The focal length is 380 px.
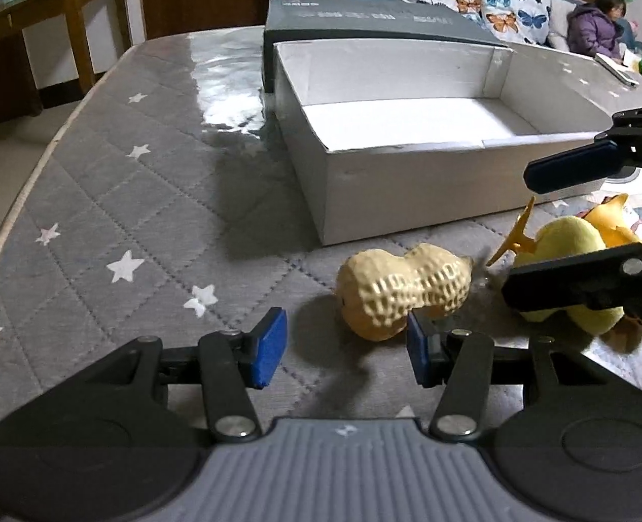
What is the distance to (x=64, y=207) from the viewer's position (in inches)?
9.59

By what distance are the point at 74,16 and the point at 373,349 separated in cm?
142.1

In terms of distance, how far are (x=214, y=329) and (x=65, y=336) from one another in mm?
92

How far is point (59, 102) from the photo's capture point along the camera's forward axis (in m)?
1.717

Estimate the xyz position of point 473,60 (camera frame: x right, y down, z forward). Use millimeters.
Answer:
(160, -209, 334)

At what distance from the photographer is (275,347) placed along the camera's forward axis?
12.8 centimetres

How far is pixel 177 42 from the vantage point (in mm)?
492

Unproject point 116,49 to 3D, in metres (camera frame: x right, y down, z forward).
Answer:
(-1.153, -1.119, 1.611)

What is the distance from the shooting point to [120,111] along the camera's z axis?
34.2cm

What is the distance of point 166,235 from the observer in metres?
0.229

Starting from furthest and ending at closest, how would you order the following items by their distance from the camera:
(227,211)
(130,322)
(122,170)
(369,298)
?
(122,170), (227,211), (130,322), (369,298)

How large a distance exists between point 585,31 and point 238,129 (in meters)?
2.267

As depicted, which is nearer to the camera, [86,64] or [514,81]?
[514,81]

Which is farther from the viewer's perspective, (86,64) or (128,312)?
(86,64)

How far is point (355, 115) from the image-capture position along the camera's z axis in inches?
12.84

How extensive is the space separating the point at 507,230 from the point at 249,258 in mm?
173

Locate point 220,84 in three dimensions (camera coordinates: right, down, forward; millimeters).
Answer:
(-115, -192, 376)

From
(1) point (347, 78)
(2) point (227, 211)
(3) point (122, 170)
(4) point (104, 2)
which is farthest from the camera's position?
(4) point (104, 2)

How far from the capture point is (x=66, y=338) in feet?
0.574

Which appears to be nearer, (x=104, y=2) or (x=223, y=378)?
(x=223, y=378)

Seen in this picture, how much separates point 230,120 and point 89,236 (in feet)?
0.547

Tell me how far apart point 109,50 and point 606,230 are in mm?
2257

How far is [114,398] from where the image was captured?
0.214ft
